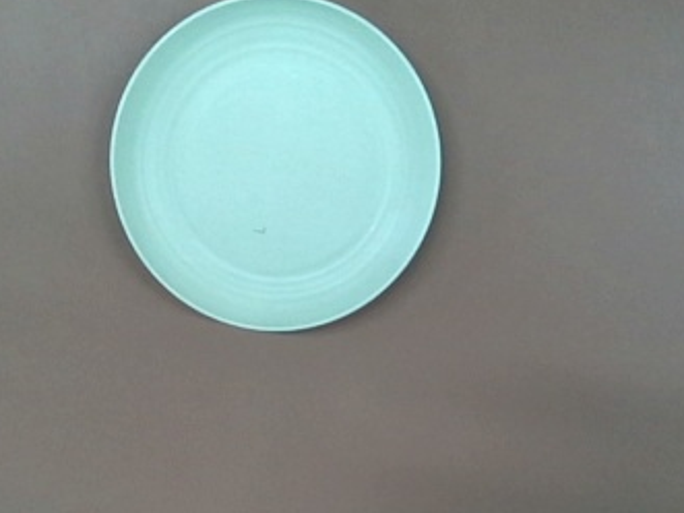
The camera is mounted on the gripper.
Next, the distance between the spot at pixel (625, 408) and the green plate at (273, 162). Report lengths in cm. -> 31.9
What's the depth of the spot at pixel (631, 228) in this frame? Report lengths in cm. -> 58.8
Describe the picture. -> An empty, round, pale green plate sits on a plain brownish-grey surface, with a tiny dark mark on the plate.
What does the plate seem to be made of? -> It seems to be made of plastic.
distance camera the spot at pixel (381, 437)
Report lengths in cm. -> 60.6
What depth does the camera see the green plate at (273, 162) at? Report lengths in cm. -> 57.6
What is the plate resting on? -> A plain brownish-grey surface
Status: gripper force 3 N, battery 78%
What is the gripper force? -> 3 N
